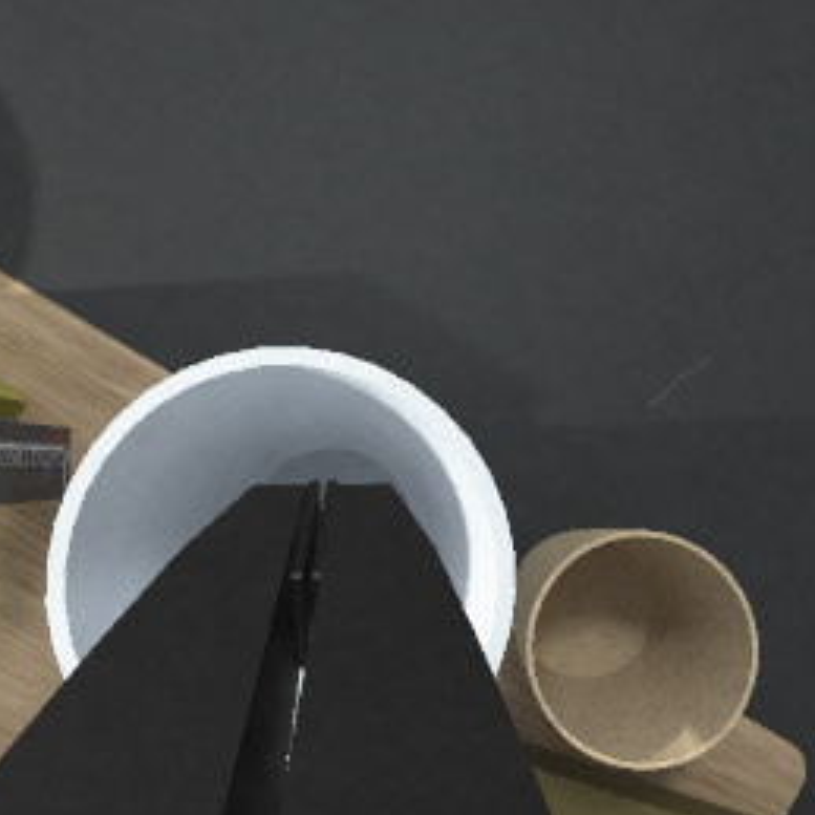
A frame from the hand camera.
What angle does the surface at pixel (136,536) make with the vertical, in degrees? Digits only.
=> 6
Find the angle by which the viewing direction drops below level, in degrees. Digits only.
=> 86
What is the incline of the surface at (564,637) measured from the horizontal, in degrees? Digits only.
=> 0
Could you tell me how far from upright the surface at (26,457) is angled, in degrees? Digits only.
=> 0
